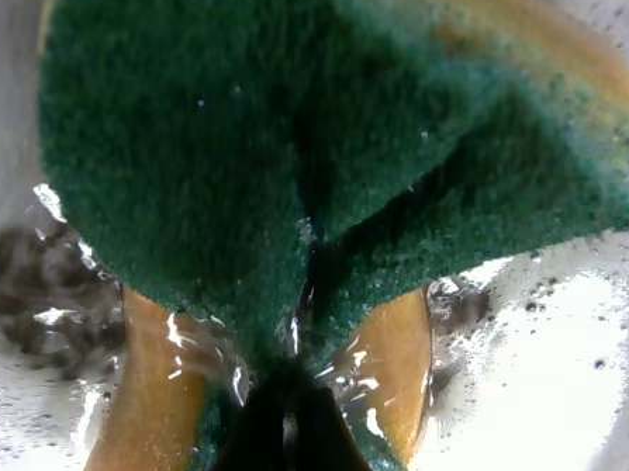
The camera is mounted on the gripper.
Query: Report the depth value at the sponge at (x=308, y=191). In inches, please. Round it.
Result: 3 inches
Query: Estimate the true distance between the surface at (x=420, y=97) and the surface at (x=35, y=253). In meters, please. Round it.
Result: 0.07 meters
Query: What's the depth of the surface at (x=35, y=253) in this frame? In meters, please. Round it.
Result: 0.08 meters
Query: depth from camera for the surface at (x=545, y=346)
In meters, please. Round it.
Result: 0.11 meters
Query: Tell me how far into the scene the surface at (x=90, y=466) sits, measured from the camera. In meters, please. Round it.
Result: 0.10 meters
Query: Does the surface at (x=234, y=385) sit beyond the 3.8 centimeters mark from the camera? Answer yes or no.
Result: yes
